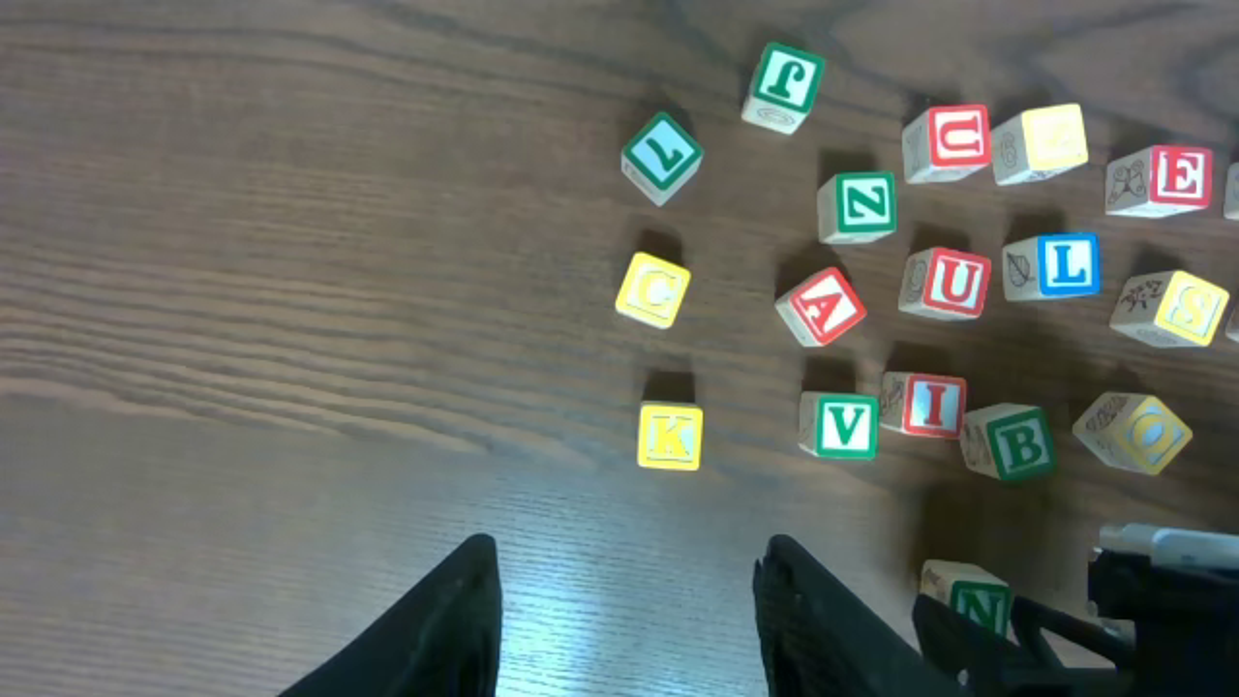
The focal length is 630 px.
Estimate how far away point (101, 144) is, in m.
0.340
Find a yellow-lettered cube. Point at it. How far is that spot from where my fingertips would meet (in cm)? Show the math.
Where the fingertips would meet: pixel (617, 572), depth ≈ 9.5 cm
Yellow-lettered cube: pixel (655, 279), depth ≈ 30.8 cm
Forward = object depth − fingertip depth = 30.8 − 9.5 = 21.3 cm
Right of the fingertips ≈ 1.6 cm
Down from the fingertips ≈ -6.8 cm
Distance = √(forward² + right² + down²) = √(21.3² + 1.6² + (-6.8)²) = 22.4 cm
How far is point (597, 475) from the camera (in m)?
0.337
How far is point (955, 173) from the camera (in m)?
0.317
